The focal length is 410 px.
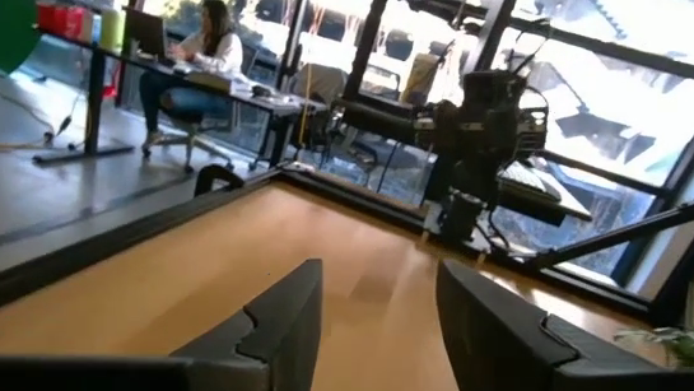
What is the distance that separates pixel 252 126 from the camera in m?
3.886

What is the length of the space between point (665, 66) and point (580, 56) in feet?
1.957

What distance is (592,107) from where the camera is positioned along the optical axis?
133.93 inches

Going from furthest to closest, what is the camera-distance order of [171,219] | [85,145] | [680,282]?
[85,145], [680,282], [171,219]

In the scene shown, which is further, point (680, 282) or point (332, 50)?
point (332, 50)

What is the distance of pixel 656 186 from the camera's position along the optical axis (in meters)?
3.371

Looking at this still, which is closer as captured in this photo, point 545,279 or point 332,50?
point 545,279

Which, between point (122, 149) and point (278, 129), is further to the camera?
point (122, 149)

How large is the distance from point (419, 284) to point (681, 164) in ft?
12.054

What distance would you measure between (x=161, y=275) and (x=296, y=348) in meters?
0.413

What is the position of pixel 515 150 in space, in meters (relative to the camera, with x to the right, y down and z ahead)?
(0.227, -0.060, 0.564)

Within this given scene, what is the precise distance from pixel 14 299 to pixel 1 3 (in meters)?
4.725

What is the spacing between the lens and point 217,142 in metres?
3.897

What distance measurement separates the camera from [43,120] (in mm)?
3284

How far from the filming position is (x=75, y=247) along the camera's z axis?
0.407 metres

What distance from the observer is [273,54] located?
3765mm

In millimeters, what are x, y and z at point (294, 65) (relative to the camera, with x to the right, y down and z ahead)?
(-476, -1171, 3720)

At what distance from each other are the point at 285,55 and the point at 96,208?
6.990ft

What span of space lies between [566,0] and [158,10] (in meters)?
3.545

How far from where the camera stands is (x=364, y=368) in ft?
1.311

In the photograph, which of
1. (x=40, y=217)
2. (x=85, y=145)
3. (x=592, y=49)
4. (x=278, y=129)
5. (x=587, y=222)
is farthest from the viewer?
(x=592, y=49)

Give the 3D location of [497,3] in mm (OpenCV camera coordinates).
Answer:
(1191, -1529, 3317)

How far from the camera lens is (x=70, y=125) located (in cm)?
329.7
